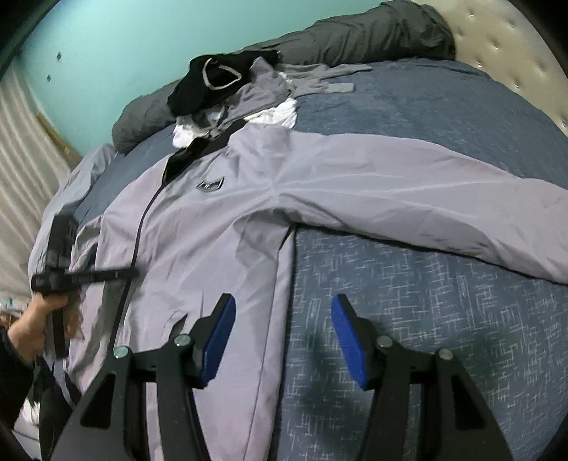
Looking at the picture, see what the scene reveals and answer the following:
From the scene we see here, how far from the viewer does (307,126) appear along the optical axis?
0.386m

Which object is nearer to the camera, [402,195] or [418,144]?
[402,195]

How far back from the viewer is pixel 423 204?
166 millimetres

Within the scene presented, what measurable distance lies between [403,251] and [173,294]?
0.255m

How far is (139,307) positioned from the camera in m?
0.244

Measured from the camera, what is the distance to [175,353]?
2.52 inches

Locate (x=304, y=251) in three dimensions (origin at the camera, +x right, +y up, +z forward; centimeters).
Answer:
(2.3, -0.9, 22.2)

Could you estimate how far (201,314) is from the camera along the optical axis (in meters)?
0.202

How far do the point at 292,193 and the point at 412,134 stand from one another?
0.233 meters

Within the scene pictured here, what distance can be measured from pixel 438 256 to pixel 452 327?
0.218ft

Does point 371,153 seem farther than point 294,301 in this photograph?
Yes

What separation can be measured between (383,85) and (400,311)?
55.9cm

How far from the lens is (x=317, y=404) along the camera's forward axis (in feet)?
0.419

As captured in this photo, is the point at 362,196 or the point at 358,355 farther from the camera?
the point at 362,196

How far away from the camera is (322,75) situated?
0.558 metres

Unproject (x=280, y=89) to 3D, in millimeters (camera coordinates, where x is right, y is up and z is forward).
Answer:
(-4, 414, 486)

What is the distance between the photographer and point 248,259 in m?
0.218
